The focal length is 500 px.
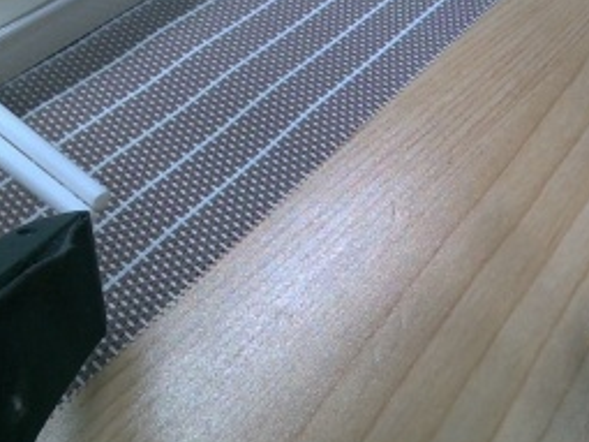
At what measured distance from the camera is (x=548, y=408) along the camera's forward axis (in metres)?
0.10

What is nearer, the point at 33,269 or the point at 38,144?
the point at 33,269

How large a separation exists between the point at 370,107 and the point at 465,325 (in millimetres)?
63

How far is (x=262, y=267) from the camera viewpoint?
0.11m

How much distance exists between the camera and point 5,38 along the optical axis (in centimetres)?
11.9

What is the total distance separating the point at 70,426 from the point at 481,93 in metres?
0.13

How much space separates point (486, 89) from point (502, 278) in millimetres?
60

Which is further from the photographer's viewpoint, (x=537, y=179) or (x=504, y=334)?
(x=537, y=179)

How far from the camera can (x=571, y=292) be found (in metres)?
0.11

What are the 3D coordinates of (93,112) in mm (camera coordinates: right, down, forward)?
(-51, -28, 132)

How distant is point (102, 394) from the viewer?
0.10m

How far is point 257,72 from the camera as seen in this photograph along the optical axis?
141mm

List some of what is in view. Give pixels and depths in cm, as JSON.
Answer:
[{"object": "mat", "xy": [289, 63], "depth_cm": 14.4}]

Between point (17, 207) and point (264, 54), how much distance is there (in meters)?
0.08

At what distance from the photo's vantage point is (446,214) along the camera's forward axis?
12.2 centimetres

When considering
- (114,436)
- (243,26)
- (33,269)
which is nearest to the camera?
(33,269)

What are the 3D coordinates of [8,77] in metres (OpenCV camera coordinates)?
(-0.073, -0.036, 0.131)

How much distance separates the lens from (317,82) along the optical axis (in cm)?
14.1
